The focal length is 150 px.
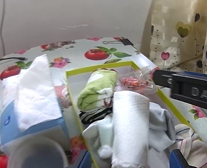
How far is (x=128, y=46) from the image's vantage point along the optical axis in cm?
47.7

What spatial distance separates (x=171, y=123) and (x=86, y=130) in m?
0.11

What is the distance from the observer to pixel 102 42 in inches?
19.11

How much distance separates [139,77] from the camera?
0.29m

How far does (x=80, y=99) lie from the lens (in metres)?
0.21

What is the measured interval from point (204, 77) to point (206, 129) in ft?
0.66

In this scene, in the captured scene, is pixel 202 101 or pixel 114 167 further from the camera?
pixel 114 167

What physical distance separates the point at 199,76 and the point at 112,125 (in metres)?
0.11

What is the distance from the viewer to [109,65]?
32.0 centimetres

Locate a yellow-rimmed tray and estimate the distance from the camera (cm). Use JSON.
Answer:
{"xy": [180, 115], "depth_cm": 21.8}

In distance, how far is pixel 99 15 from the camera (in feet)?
1.91

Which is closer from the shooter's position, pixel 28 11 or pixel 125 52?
pixel 125 52

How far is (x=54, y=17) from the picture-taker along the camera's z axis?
536 mm

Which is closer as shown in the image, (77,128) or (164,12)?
(77,128)

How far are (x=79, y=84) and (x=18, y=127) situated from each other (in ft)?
0.56

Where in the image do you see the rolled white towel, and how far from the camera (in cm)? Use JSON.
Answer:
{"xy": [131, 132], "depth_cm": 15.0}

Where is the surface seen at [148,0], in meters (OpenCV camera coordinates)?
(0.173, -0.373, 0.573)

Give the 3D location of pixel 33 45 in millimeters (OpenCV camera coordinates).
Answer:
(-290, -167, 575)

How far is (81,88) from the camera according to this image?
30.0 centimetres
